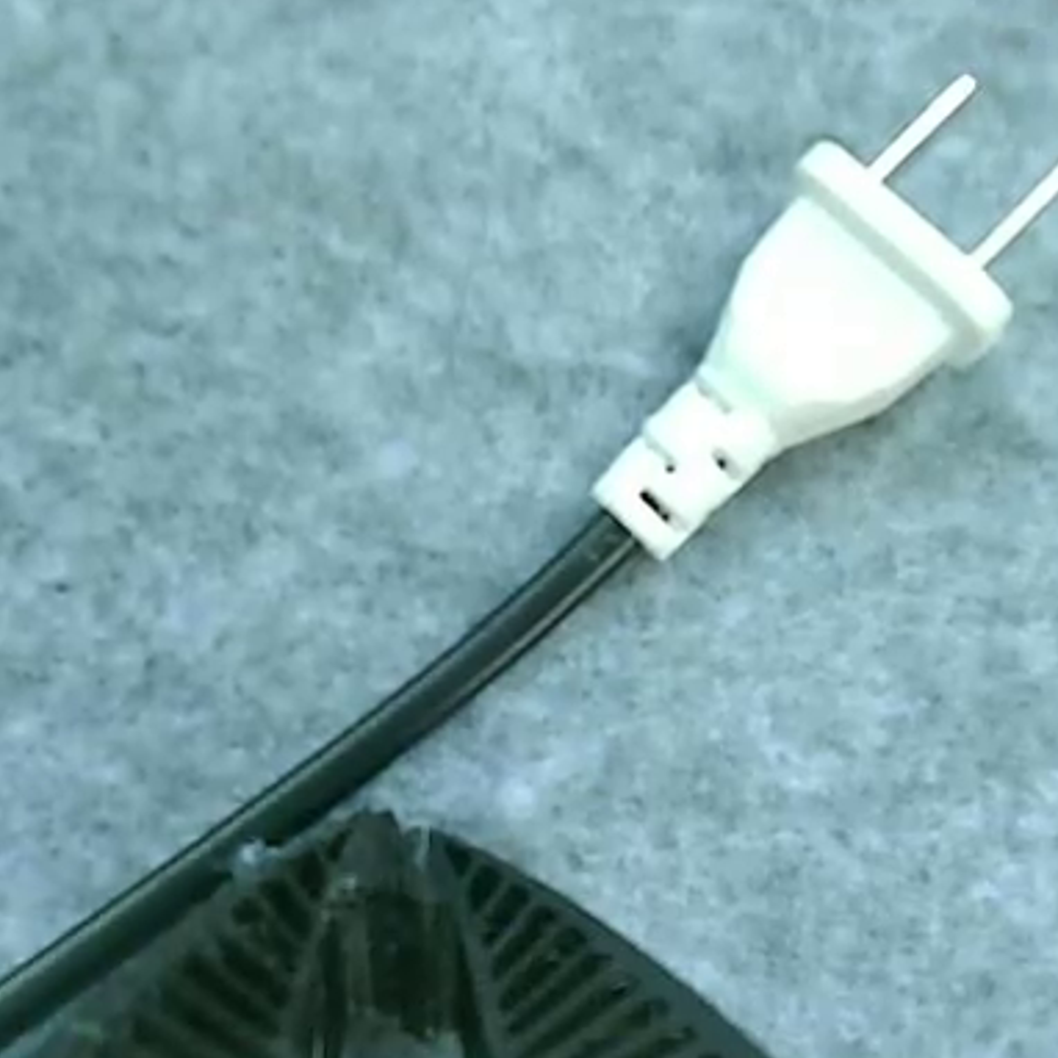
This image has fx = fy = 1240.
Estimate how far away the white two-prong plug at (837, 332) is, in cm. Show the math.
Real span ≈ 1.9 cm
Opposite edges: (740, 272), (916, 382)
Span in the image = √((916 - 740)² + (382 - 272)²) = 208 px
Depth = focal length · real span / span in the image = 1240 · 1.9 / 208 = 11.3 cm
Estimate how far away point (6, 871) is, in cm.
11.9
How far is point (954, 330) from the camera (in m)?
0.114
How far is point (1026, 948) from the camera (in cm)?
12.4
